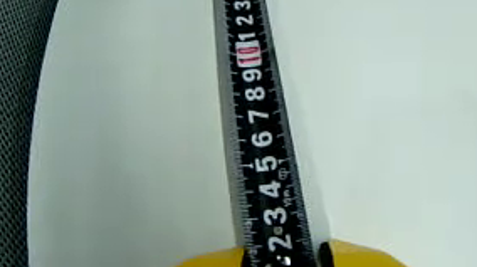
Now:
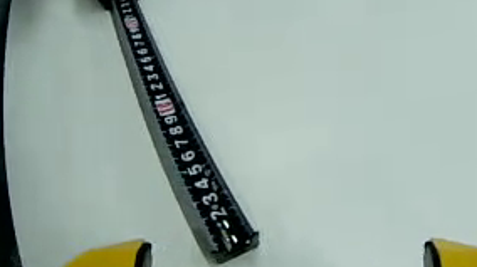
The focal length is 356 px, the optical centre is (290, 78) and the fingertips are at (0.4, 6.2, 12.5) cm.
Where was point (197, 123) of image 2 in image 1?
[282, 67]
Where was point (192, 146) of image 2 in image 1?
[270, 122]
